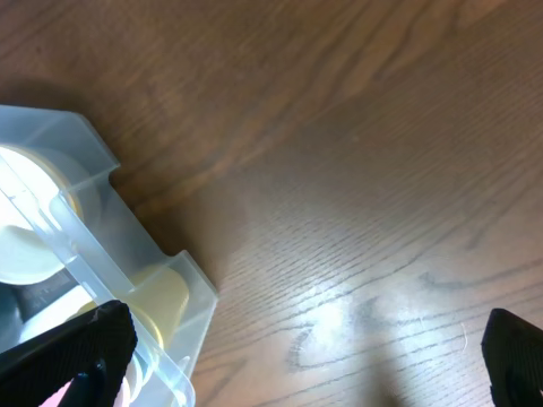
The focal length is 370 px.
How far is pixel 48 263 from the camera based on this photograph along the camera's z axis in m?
0.355

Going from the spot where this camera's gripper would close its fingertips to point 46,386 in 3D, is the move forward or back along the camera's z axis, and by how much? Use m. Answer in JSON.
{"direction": "back", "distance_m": 0.024}

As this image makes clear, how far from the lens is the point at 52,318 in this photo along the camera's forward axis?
0.426m

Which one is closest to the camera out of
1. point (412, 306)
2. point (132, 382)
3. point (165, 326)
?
point (132, 382)

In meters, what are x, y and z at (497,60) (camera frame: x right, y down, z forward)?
(0.183, -0.116, 0.281)

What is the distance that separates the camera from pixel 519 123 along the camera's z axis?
0.952 ft

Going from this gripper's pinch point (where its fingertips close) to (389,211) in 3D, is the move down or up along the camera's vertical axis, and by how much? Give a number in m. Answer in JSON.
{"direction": "up", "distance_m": 0.027}

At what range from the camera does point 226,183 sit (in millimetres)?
350

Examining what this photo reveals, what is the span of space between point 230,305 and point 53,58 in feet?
0.937

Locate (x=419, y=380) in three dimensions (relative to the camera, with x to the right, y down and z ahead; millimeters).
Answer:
(157, 188, 376)

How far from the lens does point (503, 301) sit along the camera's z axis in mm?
336

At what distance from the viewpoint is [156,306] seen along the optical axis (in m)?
0.295

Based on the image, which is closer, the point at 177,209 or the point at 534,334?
the point at 534,334

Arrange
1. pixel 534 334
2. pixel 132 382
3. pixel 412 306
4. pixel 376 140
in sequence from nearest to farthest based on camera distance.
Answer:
pixel 534 334 < pixel 132 382 < pixel 376 140 < pixel 412 306

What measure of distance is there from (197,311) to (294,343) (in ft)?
0.355

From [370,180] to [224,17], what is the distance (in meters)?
0.187

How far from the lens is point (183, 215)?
1.205 ft

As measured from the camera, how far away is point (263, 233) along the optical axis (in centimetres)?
35.8

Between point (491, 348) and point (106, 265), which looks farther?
point (106, 265)

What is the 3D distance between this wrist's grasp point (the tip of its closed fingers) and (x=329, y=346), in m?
0.315

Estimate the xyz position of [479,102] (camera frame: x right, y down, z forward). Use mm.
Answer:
(174, -85, 292)

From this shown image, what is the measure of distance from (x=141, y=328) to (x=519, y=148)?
331 millimetres

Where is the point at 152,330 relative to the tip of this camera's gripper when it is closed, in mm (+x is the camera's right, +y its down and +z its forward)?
(-94, 58, 180)

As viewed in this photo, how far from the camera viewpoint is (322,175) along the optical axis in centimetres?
33.2

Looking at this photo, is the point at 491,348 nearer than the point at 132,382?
Yes

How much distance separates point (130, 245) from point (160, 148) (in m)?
0.094

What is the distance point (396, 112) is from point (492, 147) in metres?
0.089
